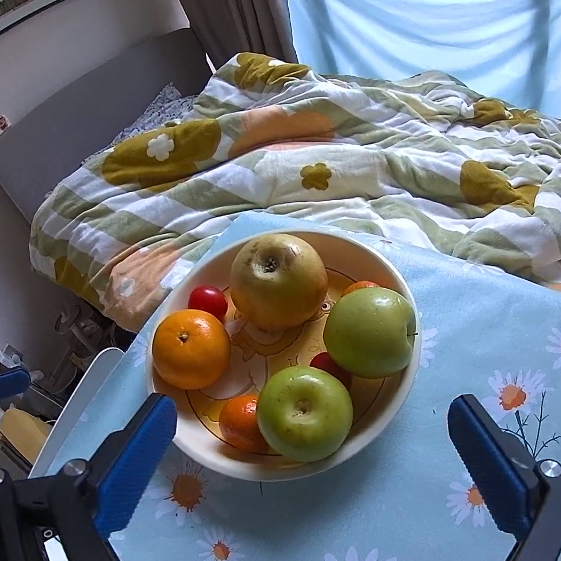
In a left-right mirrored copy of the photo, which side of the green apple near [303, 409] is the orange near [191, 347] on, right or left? right
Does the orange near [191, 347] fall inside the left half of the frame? yes
